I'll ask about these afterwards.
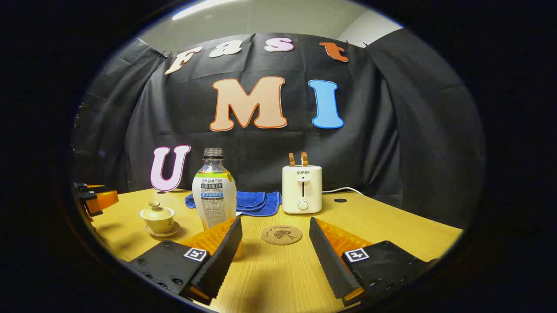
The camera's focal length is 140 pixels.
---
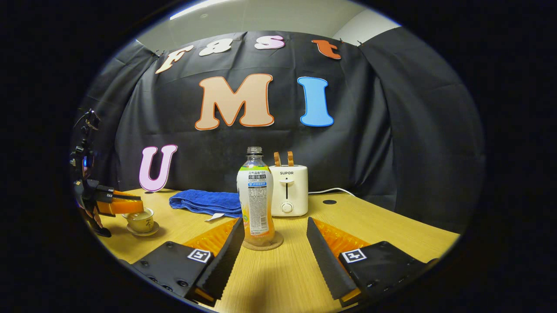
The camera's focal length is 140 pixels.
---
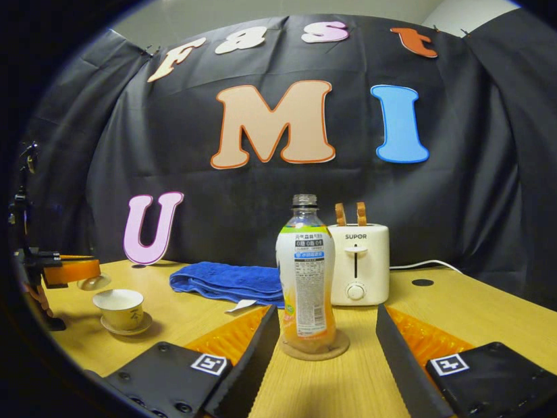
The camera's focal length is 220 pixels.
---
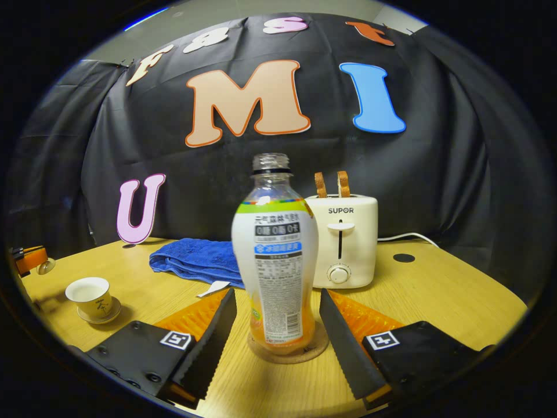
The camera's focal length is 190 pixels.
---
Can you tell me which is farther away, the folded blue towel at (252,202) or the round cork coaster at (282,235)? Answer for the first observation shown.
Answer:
folded blue towel
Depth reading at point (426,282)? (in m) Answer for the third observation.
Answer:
0.411
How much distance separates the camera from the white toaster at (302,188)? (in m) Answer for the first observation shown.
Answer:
0.406
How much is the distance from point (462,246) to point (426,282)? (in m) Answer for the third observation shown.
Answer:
0.218
